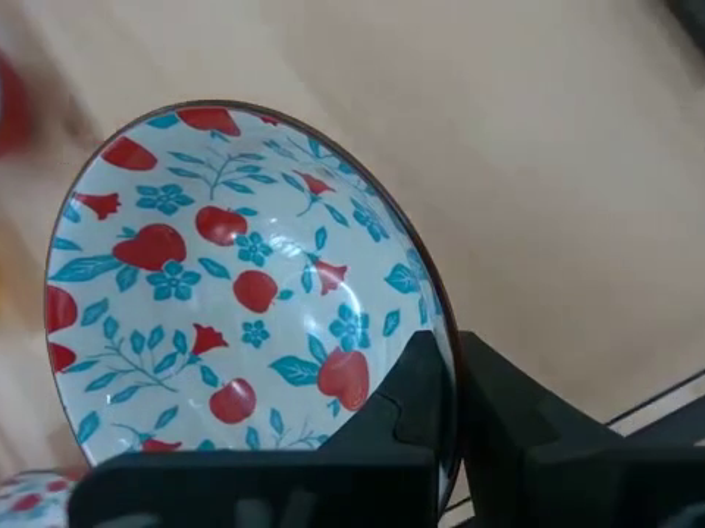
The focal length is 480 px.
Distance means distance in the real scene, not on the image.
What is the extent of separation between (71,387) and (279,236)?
72 millimetres

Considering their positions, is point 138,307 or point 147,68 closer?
point 138,307

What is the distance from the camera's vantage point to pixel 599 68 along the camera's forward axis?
29.0cm

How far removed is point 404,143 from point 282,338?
101 mm

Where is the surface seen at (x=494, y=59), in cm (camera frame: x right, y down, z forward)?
(6.7, -9.7, 21.9)

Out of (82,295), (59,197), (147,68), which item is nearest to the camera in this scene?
(82,295)

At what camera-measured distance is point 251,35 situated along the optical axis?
19.9 centimetres

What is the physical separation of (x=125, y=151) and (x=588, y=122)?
0.219 meters

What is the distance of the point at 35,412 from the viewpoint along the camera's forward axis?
1.444 feet

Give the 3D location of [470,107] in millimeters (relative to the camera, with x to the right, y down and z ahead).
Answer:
(55, -73, 217)

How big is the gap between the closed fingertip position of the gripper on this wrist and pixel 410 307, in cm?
2.3

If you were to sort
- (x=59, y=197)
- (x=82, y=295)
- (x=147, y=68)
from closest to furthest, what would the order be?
1. (x=82, y=295)
2. (x=147, y=68)
3. (x=59, y=197)

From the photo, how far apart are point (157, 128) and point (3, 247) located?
40.4 centimetres

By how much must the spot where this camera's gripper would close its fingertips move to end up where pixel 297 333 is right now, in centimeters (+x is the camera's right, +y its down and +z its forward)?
(-3.9, 0.3, 4.6)

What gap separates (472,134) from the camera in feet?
0.718

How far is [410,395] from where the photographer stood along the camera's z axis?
0.239ft

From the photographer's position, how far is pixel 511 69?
0.736 ft

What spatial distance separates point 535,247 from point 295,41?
140mm

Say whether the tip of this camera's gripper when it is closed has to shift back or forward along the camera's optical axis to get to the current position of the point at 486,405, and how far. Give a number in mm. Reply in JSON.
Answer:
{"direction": "back", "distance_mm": 36}

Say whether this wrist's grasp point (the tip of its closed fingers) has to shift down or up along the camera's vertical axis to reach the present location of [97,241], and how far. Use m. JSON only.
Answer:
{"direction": "up", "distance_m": 0.026}

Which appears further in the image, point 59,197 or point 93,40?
point 59,197

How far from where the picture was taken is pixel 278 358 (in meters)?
0.156

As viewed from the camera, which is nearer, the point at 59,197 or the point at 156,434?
the point at 156,434

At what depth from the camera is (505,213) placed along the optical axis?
8.81 inches

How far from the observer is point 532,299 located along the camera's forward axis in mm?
215

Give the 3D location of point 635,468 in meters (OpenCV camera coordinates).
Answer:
(0.022, 0.016, 0.034)
